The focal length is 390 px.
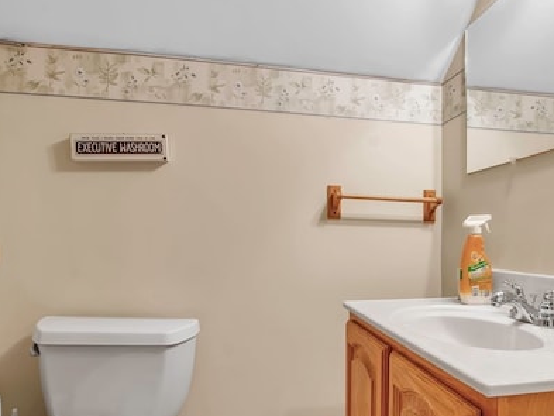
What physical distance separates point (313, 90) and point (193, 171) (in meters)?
0.57

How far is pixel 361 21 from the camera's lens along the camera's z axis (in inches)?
58.4

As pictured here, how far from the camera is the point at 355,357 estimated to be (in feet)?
3.66

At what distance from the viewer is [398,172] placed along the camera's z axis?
1.60 metres

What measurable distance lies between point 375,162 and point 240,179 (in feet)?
1.82

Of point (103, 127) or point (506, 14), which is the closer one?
point (506, 14)

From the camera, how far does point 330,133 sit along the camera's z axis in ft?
5.19

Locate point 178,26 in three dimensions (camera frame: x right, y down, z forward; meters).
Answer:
(-0.34, -0.64, 1.49)

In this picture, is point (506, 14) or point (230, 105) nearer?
point (506, 14)

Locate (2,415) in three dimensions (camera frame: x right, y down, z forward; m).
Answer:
(-0.96, 0.74, 1.42)

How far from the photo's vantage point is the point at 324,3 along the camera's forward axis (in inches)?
57.0

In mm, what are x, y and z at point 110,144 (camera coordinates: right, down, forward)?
(-585, -220, 1479)

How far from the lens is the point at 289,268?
60.2 inches

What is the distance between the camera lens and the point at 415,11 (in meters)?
1.46

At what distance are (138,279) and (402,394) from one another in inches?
40.9

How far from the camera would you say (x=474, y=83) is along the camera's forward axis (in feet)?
4.58

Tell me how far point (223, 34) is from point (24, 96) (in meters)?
0.74

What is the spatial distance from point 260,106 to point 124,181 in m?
0.58

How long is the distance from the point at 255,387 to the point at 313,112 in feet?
3.65

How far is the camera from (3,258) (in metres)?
1.46
